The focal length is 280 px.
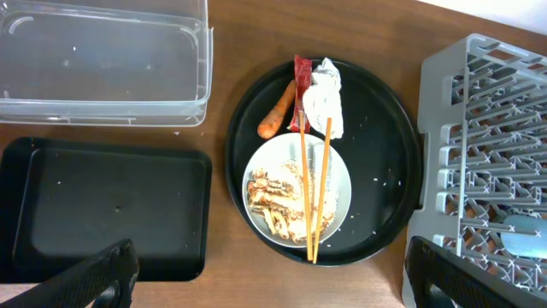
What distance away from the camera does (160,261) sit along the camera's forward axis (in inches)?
16.42

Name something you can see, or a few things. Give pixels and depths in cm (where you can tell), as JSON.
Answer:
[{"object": "carrot scrap", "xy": [278, 111], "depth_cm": 46.4}, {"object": "red wrapper", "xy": [300, 85], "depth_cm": 47.5}, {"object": "clear tub", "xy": [102, 60]}, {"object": "white shallow bowl", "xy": [340, 167], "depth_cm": 48.3}, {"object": "crumpled napkin", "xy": [323, 98], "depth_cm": 48.7}, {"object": "shallow black rectangular tray", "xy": [102, 205], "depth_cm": 41.3}]

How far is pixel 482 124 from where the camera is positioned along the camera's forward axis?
22.28 inches

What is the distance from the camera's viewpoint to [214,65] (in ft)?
1.590

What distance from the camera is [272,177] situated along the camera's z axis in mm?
460

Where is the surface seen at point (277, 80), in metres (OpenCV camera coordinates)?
(0.006, -0.131, 0.493)

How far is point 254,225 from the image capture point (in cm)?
43.2

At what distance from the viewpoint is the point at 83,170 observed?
0.415 m

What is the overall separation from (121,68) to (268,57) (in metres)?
0.249

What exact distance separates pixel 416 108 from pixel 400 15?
0.672 ft

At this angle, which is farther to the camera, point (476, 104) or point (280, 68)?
point (476, 104)

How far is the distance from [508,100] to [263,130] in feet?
1.661

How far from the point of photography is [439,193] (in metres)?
0.465

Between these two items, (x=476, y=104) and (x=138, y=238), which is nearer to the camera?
(x=138, y=238)

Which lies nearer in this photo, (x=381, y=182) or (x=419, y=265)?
(x=419, y=265)

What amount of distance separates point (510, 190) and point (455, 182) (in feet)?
0.621

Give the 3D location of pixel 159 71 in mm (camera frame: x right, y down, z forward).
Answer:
(-192, -139, 462)

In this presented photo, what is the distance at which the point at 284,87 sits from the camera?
0.498 meters
